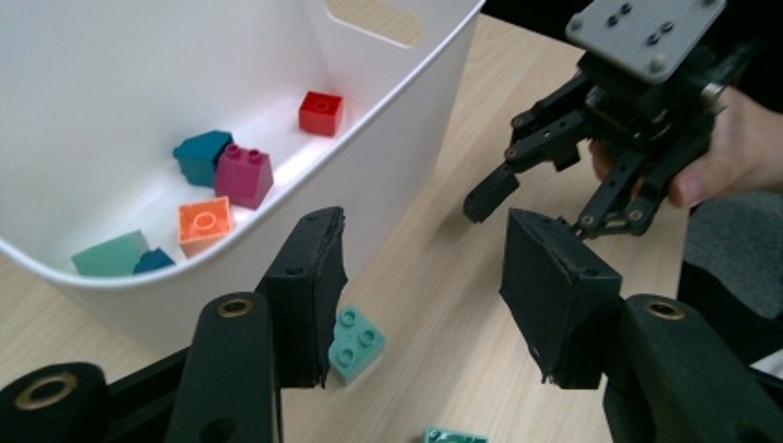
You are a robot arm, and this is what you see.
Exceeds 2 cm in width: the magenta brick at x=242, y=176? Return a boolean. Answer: True
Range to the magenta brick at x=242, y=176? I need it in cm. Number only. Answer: 28.2
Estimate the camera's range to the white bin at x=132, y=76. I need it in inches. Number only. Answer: 9.7
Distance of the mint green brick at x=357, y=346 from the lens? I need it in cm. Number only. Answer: 22.7
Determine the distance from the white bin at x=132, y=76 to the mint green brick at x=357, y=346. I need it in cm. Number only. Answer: 21.5
